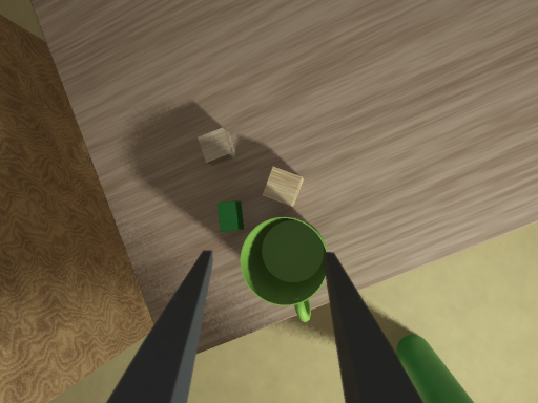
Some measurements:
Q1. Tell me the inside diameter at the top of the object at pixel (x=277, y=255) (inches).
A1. ~3.3 inches

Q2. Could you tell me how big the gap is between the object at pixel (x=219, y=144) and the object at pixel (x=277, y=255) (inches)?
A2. ~3.8 inches

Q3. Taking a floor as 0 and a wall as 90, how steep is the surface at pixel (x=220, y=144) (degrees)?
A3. ~0 deg

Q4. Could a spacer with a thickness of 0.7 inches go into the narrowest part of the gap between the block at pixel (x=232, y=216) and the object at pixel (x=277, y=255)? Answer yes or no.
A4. Yes

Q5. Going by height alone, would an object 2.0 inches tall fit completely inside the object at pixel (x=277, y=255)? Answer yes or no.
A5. Yes

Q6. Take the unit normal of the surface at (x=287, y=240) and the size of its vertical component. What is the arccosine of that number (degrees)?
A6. ~0 deg

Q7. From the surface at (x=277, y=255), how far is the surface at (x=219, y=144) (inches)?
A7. ~6.0 inches

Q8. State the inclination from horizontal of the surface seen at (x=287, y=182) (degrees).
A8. ~0 deg

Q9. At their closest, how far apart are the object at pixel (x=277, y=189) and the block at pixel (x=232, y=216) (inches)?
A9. ~1.3 inches

